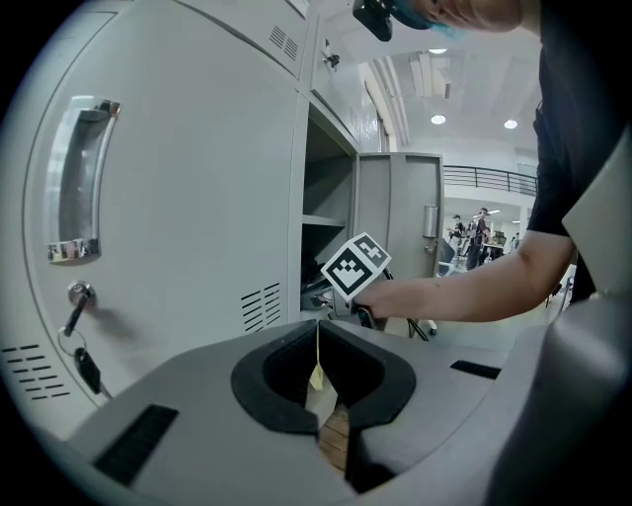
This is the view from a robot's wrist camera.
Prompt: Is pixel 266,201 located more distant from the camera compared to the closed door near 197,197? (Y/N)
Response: Y

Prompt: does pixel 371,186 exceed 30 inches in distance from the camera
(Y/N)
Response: N

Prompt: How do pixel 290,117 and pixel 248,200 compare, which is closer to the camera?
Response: The closer one is pixel 248,200.

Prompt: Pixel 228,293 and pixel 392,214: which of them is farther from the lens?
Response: My answer is pixel 392,214.

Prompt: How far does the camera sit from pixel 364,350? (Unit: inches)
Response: It's about 2.4 inches away.

